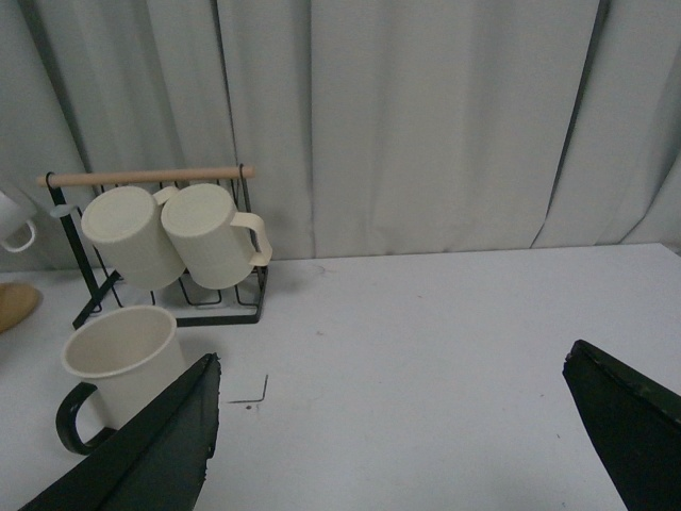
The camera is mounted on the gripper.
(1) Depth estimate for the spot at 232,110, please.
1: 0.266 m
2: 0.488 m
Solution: 2
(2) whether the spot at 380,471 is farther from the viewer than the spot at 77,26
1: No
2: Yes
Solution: 1
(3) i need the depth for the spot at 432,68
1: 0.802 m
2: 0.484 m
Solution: 2
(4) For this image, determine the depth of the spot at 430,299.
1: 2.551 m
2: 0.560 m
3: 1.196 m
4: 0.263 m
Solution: 2
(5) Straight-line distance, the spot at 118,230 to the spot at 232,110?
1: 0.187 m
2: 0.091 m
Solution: 1
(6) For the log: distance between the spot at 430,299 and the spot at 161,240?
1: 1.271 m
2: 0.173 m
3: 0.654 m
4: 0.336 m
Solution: 4
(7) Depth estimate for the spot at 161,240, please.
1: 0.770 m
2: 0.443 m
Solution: 2
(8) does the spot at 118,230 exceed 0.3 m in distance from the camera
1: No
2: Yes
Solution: 2
